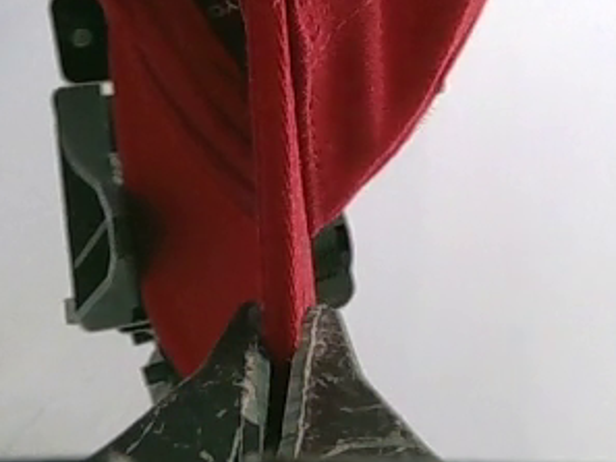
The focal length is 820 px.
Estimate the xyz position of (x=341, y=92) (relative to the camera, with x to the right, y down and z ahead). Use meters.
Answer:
(0.007, -0.030, 0.176)

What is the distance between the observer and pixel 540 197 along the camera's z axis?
847 millimetres

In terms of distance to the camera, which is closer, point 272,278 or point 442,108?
point 272,278

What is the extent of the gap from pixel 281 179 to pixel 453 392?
756 mm

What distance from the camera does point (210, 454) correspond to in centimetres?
8.0

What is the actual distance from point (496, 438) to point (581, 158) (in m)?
0.316

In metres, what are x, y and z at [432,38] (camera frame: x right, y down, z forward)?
(0.030, -0.046, 0.192)

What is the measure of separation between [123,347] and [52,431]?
0.328ft

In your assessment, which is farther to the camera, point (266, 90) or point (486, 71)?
point (486, 71)

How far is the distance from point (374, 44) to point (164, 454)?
0.120 meters

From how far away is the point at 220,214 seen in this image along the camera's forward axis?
24.3cm

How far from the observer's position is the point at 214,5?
22.6 cm

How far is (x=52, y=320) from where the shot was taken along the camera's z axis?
72.9 centimetres

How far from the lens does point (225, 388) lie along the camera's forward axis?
101 millimetres

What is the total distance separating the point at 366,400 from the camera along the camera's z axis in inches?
3.78

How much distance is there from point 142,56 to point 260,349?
14.8cm

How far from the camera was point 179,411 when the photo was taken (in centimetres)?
9.4

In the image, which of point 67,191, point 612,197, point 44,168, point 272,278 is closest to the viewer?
point 272,278

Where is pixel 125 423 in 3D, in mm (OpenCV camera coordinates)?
(-170, 180, 764)

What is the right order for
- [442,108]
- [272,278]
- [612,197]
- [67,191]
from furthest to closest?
[612,197] > [442,108] > [67,191] > [272,278]

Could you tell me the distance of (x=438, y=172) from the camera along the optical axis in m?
0.809

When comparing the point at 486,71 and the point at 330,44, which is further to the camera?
the point at 486,71

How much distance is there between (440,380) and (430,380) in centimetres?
1.2
